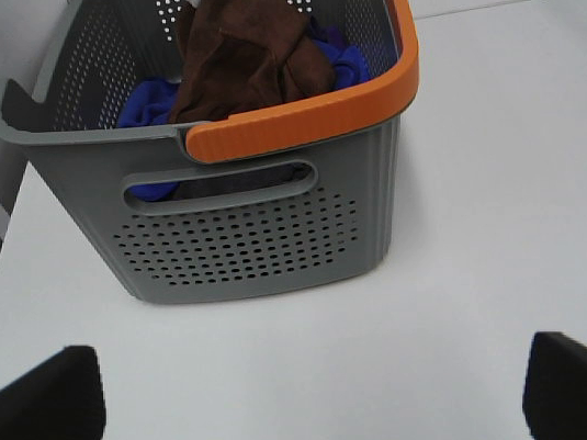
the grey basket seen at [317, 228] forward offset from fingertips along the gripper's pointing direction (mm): 258
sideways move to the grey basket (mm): 10 right
